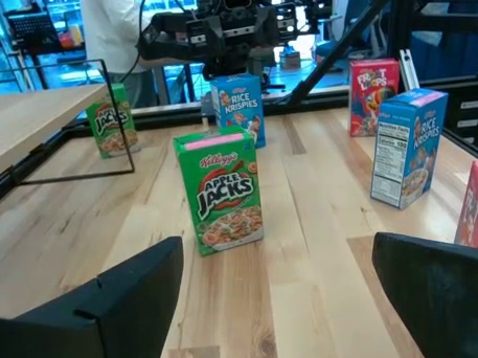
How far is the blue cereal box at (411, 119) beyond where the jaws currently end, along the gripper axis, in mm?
~253 millimetres
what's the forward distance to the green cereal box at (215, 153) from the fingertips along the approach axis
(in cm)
~20.9 centimetres
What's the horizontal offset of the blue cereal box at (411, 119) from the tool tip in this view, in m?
0.159 metres to the right
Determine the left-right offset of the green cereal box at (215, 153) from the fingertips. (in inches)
1.5 inches to the left
